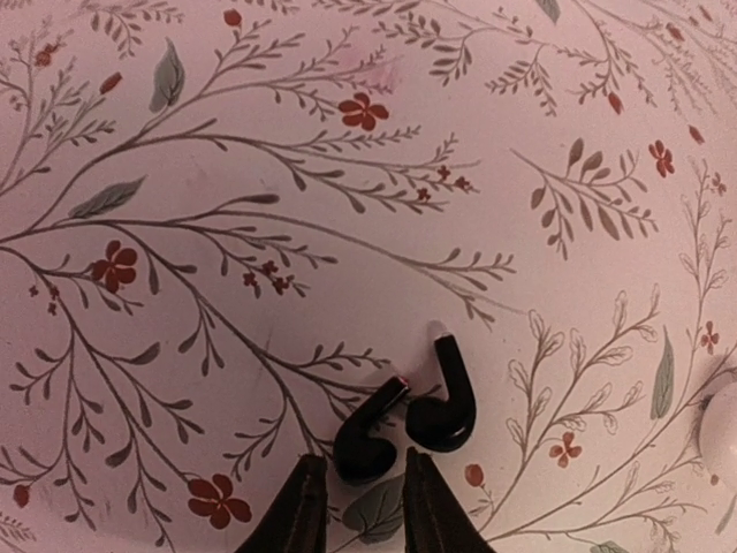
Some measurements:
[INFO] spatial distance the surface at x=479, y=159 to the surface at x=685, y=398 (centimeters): 12.6
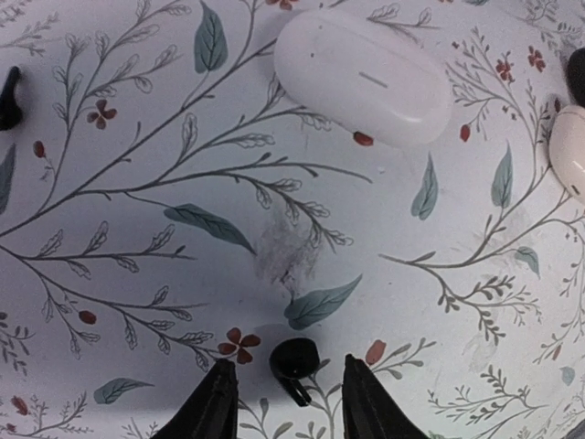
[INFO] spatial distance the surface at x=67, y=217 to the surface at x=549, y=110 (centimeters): 24.0
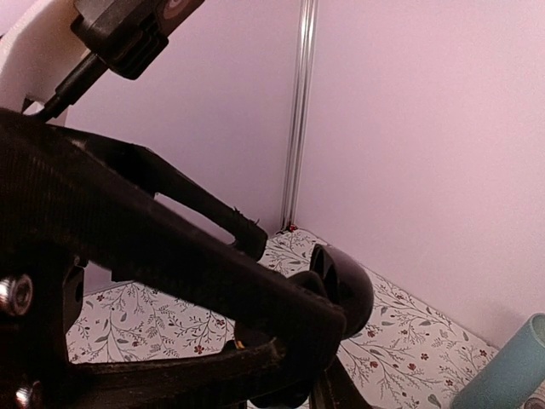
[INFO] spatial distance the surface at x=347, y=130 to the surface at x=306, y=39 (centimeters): 27.5
